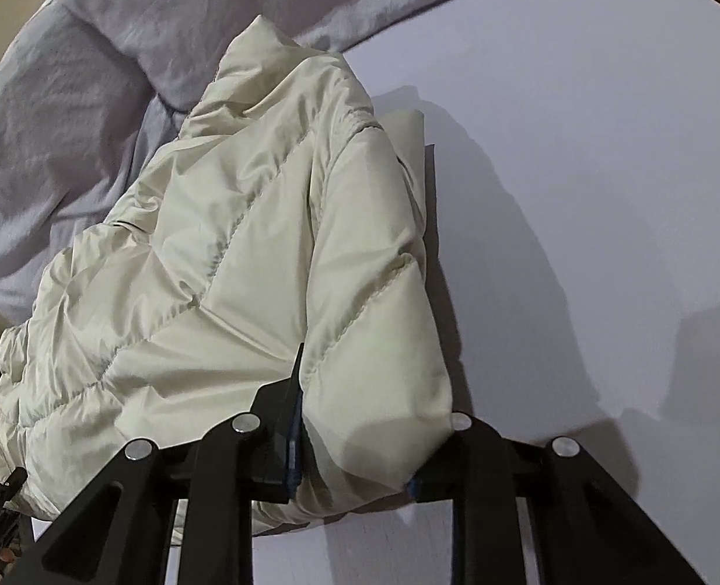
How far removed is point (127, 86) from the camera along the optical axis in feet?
1.056

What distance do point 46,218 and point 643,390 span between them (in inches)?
25.22

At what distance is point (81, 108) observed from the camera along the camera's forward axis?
0.296 m

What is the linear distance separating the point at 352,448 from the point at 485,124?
18.6cm

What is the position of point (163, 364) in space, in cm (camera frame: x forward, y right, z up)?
(12.7, -7.8, -3.0)

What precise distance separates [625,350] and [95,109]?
1.739 ft

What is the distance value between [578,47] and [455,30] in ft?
0.345

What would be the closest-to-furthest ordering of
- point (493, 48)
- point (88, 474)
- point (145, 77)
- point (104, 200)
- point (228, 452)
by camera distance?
point (228, 452)
point (88, 474)
point (493, 48)
point (145, 77)
point (104, 200)

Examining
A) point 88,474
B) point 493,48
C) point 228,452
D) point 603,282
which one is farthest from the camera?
point 493,48

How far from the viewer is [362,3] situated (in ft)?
0.819

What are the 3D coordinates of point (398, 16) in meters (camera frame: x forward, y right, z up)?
(0.258, 0.038, 0.254)

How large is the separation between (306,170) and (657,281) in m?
0.150

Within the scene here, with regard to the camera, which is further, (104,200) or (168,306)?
(104,200)

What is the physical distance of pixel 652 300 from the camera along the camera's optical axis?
0.353ft

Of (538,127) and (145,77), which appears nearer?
(538,127)

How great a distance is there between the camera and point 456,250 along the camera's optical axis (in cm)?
15.8

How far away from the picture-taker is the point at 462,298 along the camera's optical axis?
0.484 ft

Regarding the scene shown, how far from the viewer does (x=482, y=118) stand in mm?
184

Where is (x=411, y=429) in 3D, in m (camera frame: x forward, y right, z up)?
(0.067, 0.010, -0.027)

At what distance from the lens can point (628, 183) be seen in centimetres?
13.0

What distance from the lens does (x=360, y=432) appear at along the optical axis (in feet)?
0.228

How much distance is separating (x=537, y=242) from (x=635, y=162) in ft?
0.241
